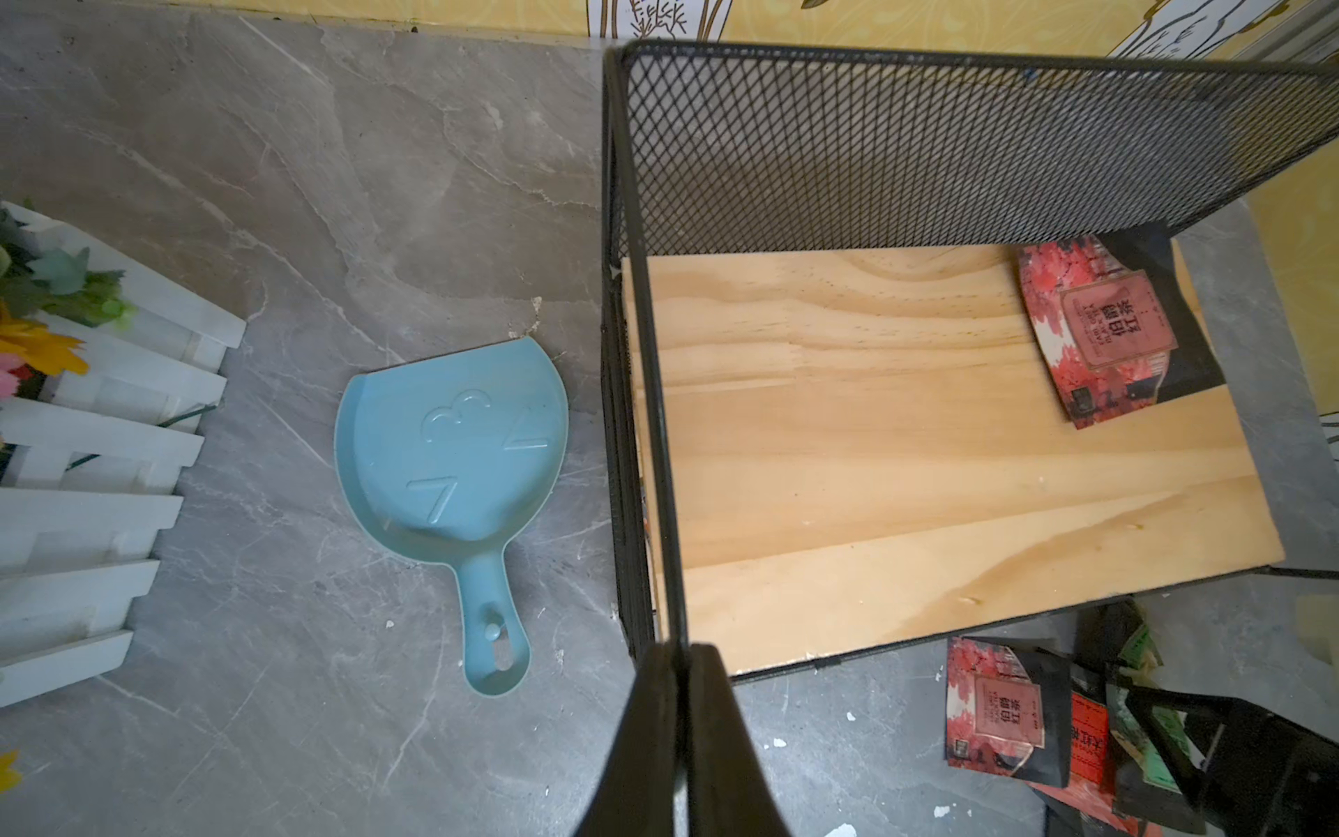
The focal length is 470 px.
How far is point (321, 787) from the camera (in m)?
0.270
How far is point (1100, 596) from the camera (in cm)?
18.0
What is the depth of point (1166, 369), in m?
0.212
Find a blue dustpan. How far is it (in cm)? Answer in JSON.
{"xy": [448, 428], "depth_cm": 31.8}
